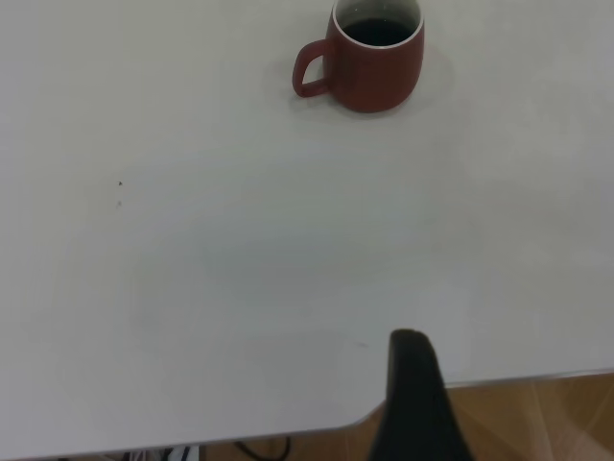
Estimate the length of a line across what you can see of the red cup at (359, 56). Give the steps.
Actual size ~ 11.5 cm
Opposite edges: (297, 56), (422, 56)
Apparent size = 422 - 297 = 125 px
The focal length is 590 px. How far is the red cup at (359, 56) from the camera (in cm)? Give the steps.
Distance = focal length * actual size / apparent size = 590 * 11.5 / 125 = 54.3 cm
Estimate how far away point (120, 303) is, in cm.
50.3
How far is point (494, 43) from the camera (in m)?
0.617
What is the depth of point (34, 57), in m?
0.632
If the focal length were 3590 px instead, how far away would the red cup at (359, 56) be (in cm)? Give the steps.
Distance = focal length * actual size / apparent size = 3590 * 11.5 / 125 = 330.3 cm
